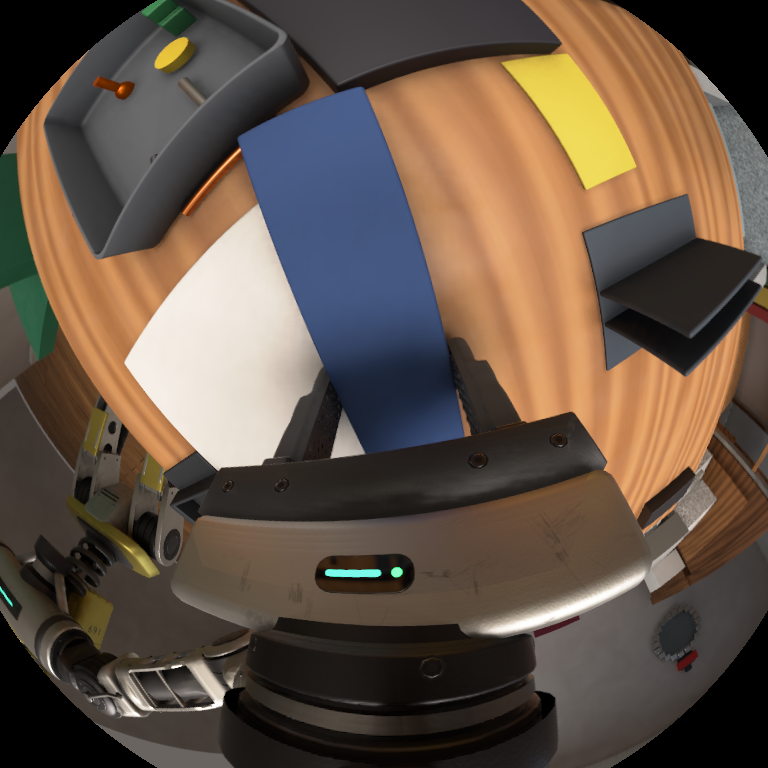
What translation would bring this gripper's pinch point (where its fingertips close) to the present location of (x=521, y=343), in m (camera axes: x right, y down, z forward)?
(0.081, -0.015, 0.001)

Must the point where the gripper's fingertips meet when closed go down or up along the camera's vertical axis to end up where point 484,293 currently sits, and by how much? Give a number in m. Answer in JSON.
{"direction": "up", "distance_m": 0.041}

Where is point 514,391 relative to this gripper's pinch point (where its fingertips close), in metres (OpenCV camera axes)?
(0.084, 0.015, 0.018)

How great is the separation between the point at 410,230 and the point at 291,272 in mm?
53

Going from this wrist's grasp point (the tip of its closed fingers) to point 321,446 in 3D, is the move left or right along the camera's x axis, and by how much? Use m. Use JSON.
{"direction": "left", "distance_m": 0.032}

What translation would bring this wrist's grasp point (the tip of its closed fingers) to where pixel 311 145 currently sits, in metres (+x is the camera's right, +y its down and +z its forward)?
(-0.035, -0.088, -0.075)

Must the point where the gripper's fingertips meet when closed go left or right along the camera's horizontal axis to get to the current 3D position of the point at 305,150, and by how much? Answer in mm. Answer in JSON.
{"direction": "left", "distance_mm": 38}

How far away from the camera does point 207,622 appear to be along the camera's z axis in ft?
7.096

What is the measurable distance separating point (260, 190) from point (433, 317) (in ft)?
0.317

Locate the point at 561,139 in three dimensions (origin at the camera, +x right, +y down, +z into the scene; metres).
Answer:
(0.103, -0.142, 0.084)

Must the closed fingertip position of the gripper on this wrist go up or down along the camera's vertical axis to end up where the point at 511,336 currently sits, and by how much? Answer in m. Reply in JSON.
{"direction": "up", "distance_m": 0.019}

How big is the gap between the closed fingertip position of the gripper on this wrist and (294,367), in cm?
5.9

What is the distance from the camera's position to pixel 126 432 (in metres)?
0.502

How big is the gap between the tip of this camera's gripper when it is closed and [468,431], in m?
0.079

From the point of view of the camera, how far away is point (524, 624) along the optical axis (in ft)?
0.085

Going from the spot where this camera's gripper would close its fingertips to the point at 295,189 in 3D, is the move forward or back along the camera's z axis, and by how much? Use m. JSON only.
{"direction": "back", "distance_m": 0.066}

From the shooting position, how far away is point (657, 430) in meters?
0.204

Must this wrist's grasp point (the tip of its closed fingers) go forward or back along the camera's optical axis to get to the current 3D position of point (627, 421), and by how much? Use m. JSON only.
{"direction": "forward", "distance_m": 0.039}

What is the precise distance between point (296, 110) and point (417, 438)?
17.8 centimetres

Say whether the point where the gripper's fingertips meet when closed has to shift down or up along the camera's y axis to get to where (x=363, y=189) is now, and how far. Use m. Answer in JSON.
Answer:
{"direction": "up", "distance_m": 0.068}
